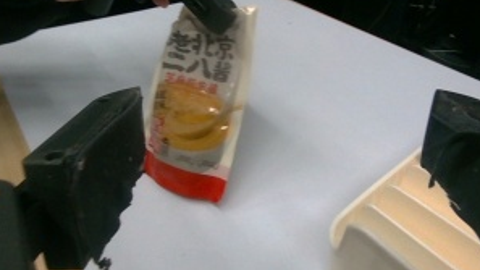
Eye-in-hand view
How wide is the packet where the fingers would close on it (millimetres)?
Approx. 78 millimetres
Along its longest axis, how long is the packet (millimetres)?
Approx. 132 millimetres
